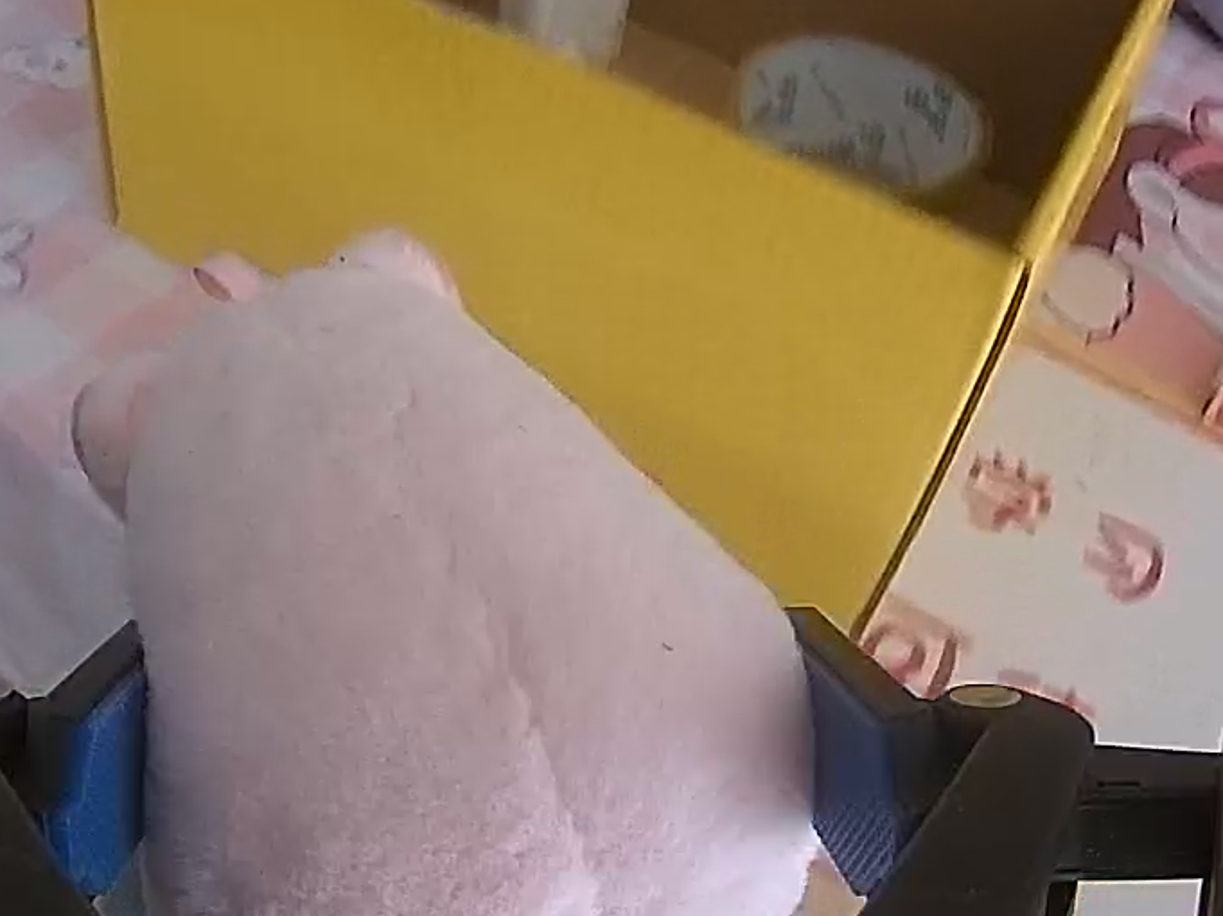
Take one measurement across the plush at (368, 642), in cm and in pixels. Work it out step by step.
Actual size ≈ 5.5 cm
Endpoints: (149, 677), (757, 581)
Size in pixels = √((757 − 149)² + (677 − 581)²) = 616 px
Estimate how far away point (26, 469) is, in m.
0.325
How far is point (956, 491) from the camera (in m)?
0.335
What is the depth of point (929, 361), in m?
0.238
